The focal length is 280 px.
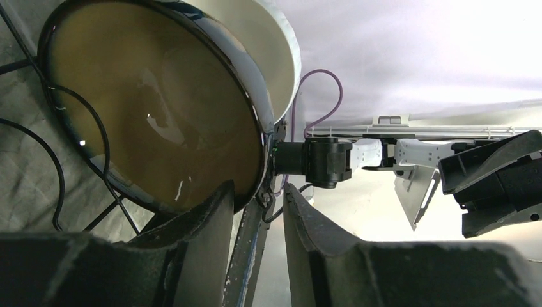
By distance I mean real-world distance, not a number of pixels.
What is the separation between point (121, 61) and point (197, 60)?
0.041m

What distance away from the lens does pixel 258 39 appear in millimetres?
202

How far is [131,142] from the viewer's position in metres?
0.166

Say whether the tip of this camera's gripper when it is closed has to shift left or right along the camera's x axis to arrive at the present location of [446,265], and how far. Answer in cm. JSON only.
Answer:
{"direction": "right", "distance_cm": 2.7}

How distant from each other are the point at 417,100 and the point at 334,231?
79.5 centimetres

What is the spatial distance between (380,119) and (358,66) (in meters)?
0.226

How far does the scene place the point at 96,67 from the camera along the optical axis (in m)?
0.138

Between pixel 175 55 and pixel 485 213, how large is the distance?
0.377 m

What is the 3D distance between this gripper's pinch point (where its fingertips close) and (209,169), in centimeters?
3.0

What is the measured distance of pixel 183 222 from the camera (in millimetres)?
89

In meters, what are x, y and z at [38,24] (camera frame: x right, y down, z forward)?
(-0.129, -0.073, 0.152)

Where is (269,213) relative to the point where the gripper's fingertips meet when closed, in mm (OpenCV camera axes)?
(4, 94, 380)

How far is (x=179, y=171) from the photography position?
0.166 metres

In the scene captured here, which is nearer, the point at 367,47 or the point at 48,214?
the point at 48,214

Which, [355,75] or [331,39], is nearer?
[331,39]

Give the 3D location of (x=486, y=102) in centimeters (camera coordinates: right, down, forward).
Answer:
(58.7, -14.5, 74.2)

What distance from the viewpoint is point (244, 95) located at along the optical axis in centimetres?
10.8

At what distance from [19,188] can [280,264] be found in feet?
1.832

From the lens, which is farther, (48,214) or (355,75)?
(355,75)

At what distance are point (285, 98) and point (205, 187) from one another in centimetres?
9.7

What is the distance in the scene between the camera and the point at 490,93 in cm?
71.4

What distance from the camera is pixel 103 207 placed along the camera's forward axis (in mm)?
194

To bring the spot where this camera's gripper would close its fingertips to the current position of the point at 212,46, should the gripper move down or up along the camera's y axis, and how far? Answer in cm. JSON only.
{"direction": "up", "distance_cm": 5.7}

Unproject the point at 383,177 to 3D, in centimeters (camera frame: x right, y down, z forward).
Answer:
(62.9, 12.3, 152.4)

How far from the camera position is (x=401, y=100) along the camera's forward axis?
762 mm

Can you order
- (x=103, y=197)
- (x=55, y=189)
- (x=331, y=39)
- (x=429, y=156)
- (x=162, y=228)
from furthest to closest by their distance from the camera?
(x=331, y=39)
(x=429, y=156)
(x=103, y=197)
(x=55, y=189)
(x=162, y=228)

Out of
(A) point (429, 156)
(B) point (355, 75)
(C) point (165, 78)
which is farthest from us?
(B) point (355, 75)
